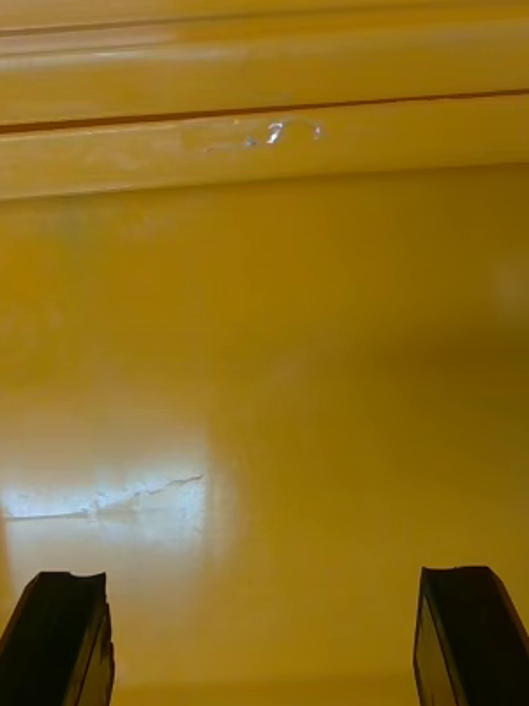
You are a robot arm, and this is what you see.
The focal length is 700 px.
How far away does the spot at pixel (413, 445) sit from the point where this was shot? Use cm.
26.1 cm

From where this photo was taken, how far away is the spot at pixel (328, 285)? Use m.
0.233 m

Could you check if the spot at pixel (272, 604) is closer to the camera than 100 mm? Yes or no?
no

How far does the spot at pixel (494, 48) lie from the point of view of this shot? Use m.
0.141 m

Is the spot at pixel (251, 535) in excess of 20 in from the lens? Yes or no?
no

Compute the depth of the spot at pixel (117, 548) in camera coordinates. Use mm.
282 mm

